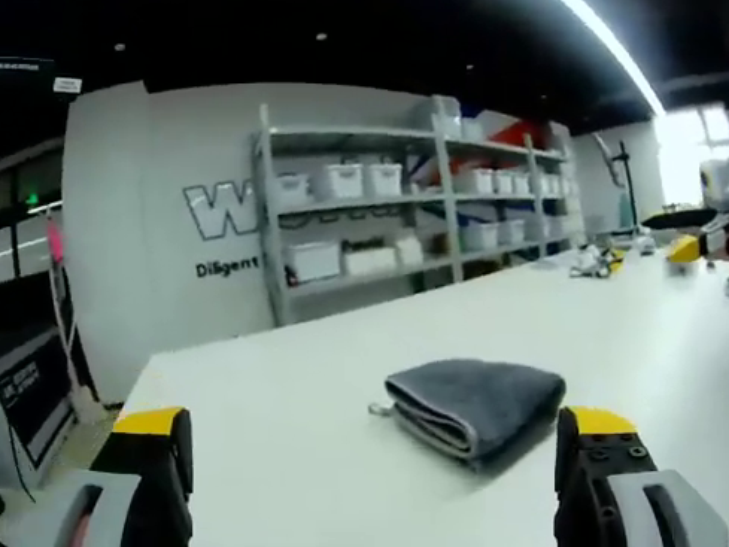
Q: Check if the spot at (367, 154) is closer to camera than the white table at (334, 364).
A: no
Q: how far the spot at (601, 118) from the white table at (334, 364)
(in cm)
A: The distance is about 618.2 cm.
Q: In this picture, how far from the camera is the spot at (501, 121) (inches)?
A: Roughly 160.1 in from the viewpoint.
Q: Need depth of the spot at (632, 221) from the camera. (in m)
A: Somewhere near 1.509 m.
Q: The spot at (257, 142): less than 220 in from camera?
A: yes
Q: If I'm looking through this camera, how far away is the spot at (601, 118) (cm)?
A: The depth is 395.9 cm.
